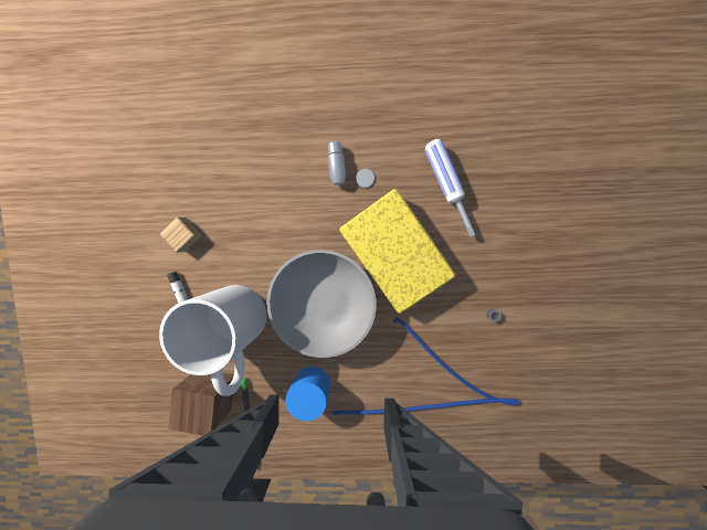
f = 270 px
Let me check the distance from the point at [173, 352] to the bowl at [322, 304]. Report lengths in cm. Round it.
15 cm

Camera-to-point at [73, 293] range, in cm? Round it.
32 cm

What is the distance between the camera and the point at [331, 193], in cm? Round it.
30 cm

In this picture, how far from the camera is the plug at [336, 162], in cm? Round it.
28 cm

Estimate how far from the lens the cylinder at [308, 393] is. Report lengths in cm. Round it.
28 cm

